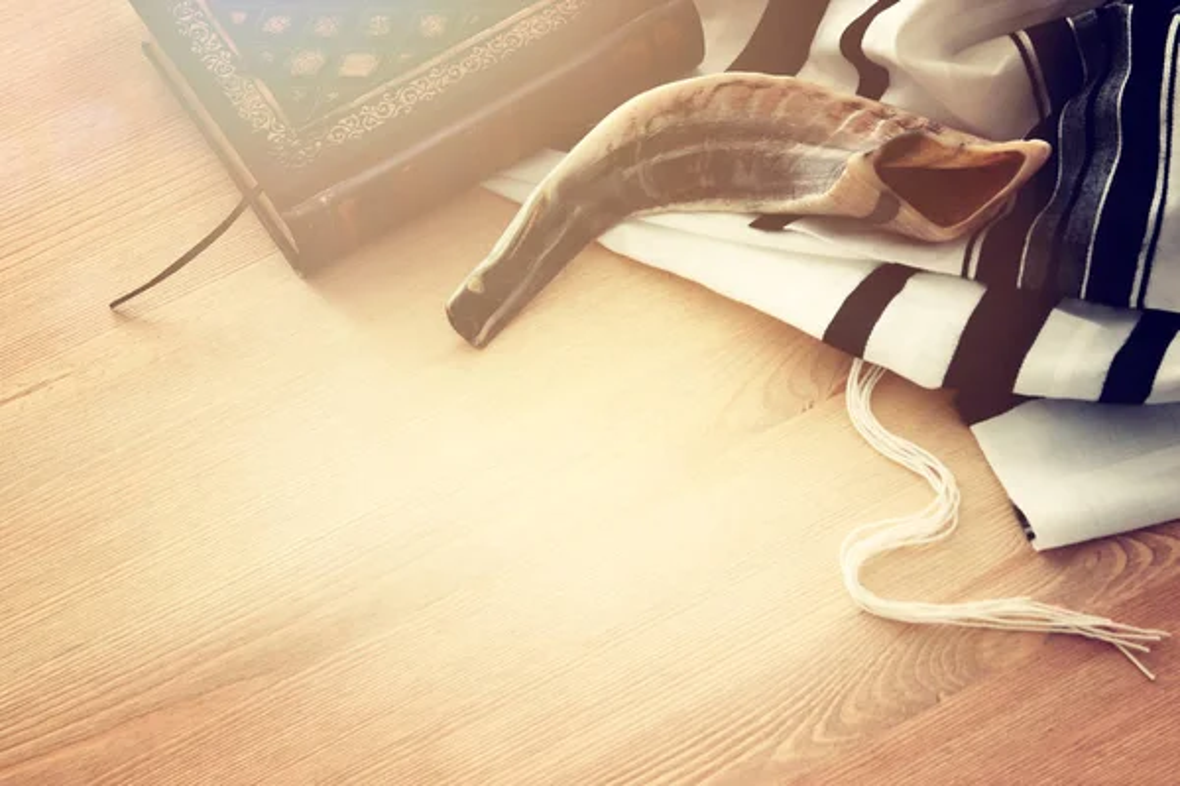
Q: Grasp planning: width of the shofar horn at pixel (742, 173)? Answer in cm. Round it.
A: around 7 cm
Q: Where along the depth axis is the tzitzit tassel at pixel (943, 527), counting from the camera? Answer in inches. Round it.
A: around 27 in
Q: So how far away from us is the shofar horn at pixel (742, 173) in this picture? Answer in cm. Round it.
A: around 75 cm
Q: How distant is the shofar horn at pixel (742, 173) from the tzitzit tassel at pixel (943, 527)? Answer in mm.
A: around 196 mm
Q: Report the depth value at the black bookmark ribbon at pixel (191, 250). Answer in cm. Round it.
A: around 80 cm
